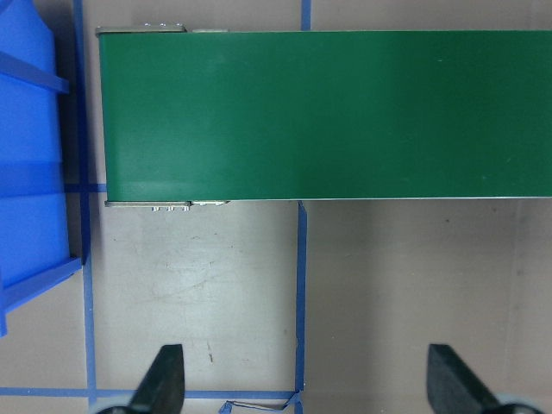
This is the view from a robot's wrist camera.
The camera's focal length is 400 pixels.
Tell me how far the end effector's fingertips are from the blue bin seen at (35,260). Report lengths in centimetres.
32.6 cm in a straight line.
